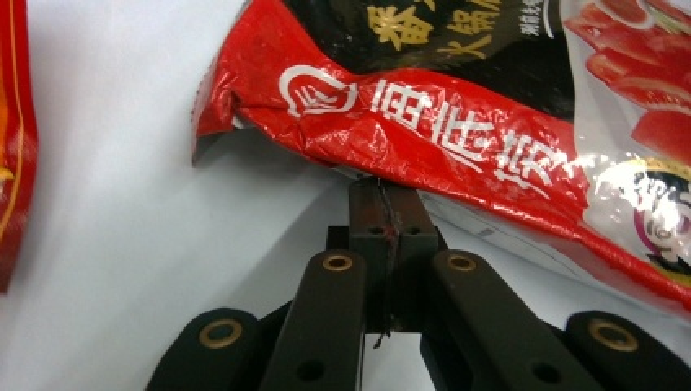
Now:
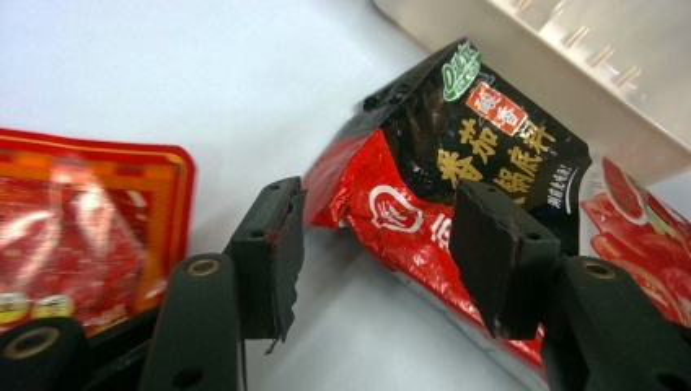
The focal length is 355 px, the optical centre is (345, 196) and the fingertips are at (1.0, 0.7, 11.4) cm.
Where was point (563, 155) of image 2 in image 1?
out of view
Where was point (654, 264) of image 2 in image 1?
[673, 71]
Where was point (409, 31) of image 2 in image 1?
out of view
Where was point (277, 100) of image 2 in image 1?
out of view
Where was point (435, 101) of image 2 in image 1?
out of view
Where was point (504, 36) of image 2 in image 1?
out of view
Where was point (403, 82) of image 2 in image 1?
out of view
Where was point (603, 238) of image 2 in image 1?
[602, 57]
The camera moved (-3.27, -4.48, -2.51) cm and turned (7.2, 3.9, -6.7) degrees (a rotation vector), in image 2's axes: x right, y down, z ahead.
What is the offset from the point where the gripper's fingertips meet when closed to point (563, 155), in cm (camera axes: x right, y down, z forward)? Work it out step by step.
Same point in image 1: out of view, so can't triangulate
Estimated depth ≈ 18.6 cm
Right of the camera = (x − centre x) × depth ÷ focal length = (563 − 345) × 18.6 ÷ 355 = 11.4 cm
Down from the camera = (y − centre y) × depth ÷ focal length = (155 − 196) × 18.6 ÷ 355 = -2.1 cm
Offset = (right, down, depth) − fingertips = (11.4, -2.1, 18.6) − (1.0, 0.7, 11.4) = (10.4, -2.8, 7.2) cm
Between the fingers? no
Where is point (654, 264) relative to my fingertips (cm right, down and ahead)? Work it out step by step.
Same point in image 1: (673, 71)
Lens distortion: small
Without the rotation = (673, 71) rotated by (-7.2, -3.9, 6.7) degrees = (631, 159)
Disparity in y = 159 − 264 = -105 px
Pixels from centre = 159 − 196 = -37 px
Depth = (focal length × move down − pixels from centre × move ahead) ÷ disparity = (355 × (-4.48) − (-37) × (-2.51)) ÷ (-105) = (-1590.4 − 92.87) ÷ (-105) = -1683.27 ÷ (-105) = 16.0 cm
Right of the camera ≈ 14.1 cm
Down from the camera ≈ 3.1 cm
Offset = (right, down, depth) − fingertips = (14.1, 3.1, 16.0) − (1.0, 0.7, 11.4) = (13.1, 2.4, 4.6) cm
Between the fingers? no
